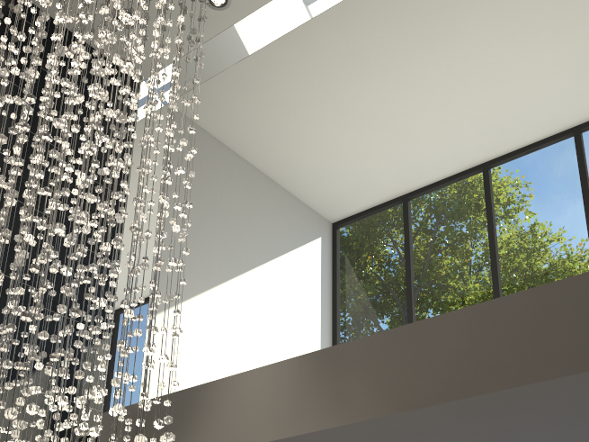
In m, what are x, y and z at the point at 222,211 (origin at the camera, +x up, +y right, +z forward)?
(0.07, -0.62, 6.90)

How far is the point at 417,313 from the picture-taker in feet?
23.3

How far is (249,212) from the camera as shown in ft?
23.6

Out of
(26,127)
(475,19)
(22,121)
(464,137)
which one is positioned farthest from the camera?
(464,137)

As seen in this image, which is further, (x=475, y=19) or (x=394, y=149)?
(x=394, y=149)

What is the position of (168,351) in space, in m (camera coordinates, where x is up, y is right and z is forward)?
(-0.98, -0.95, 5.80)

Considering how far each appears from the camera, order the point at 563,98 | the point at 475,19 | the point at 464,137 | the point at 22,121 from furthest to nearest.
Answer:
the point at 464,137, the point at 563,98, the point at 475,19, the point at 22,121

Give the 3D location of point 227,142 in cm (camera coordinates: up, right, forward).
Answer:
(68, -59, 723)

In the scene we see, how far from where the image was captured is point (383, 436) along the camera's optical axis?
14.3ft

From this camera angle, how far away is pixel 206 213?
22.0ft

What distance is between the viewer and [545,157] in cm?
698

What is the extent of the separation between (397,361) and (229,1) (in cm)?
305

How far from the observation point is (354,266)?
7869 mm

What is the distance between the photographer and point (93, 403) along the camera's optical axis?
200 inches

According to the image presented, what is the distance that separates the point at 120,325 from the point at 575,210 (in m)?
3.83

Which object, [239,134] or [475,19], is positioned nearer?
[475,19]

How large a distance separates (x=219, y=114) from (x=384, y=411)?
3613mm

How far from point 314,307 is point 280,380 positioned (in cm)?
291

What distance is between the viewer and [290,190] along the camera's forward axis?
25.7 feet

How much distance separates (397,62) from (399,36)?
0.27 m

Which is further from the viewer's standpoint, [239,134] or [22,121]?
[239,134]

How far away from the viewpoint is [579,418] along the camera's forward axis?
4.01m

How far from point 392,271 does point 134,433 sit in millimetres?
3205
